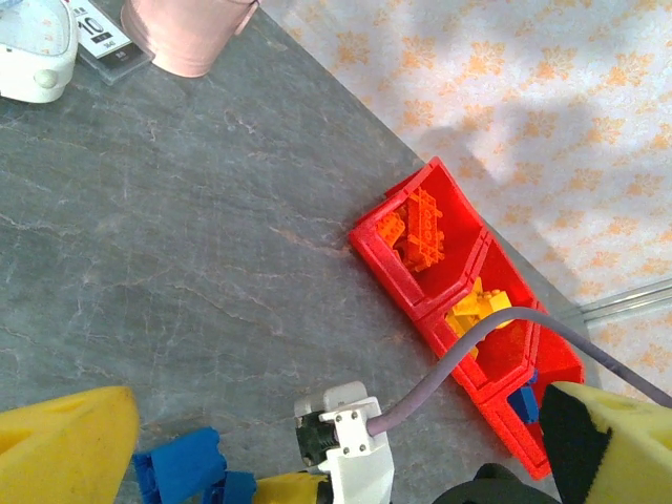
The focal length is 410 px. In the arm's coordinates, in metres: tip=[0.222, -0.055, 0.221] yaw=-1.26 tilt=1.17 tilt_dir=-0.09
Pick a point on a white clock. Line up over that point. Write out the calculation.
White clock: at (38, 28)
Going straight down, the gripper lands at: (85, 465)
Offset right in the image ≈ -0.114 m
Offset up in the image ≈ 0.258 m
Image right, in the arm's axes = (cos(yaw), sin(yaw)) = (cos(-1.26), sin(-1.26)) = (0.306, -0.952)
Image up, in the arm's axes = (-sin(yaw), cos(yaw)) = (0.952, 0.306)
Move = offset right × image right + offset up × image up = -0.114 × (0.306, -0.952) + 0.258 × (0.952, 0.306) = (0.211, 0.187) m
Goal = tip + move = (0.222, -0.055) + (0.211, 0.187) = (0.433, 0.132) m
Length of the move = √(0.211² + 0.187²) = 0.282 m
Lined up already (within 0.02 m)? 0.282 ≥ 0.02, so no
